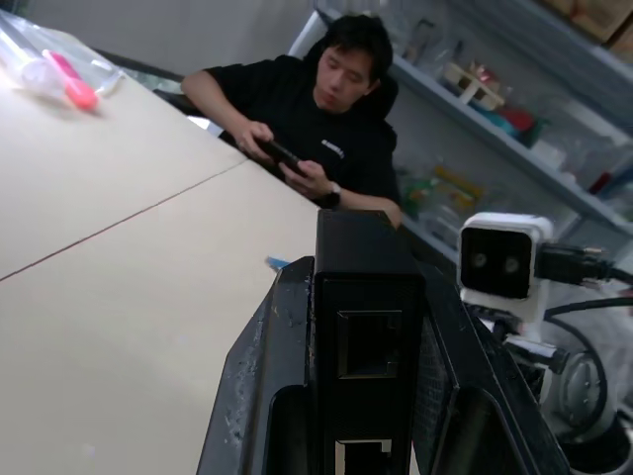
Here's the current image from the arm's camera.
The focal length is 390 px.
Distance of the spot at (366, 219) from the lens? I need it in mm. 98 millimeters
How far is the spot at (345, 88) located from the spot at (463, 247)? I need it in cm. 88.4 centimeters
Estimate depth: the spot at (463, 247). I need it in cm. 21.1 centimeters
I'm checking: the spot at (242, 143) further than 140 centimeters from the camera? no
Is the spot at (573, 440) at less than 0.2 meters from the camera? no
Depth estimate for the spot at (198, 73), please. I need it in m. 1.023 meters
